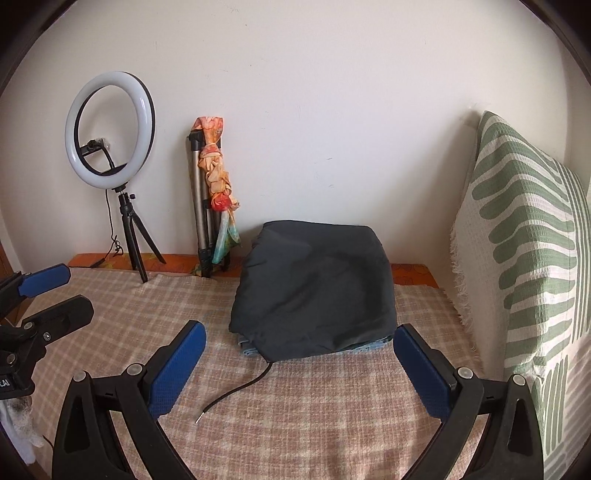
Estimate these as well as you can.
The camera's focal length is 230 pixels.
(1) Report the depth value at the surface at (x=187, y=304).
A) 19cm
B) 82cm
C) 40cm
Solution: C
(2) How far away does the surface at (x=329, y=229) sit from the point where this was shot?
A) 22cm
B) 11cm
C) 5cm
D) 47cm
Solution: D
(3) Estimate the true distance between the surface at (x=187, y=304) and the surface at (x=329, y=229).
A) 19cm
B) 32cm
Solution: B
(4) Between the surface at (x=392, y=168) and the surface at (x=280, y=185), how far is it?
A) 14cm
B) 38cm
C) 63cm
D) 23cm
Solution: D
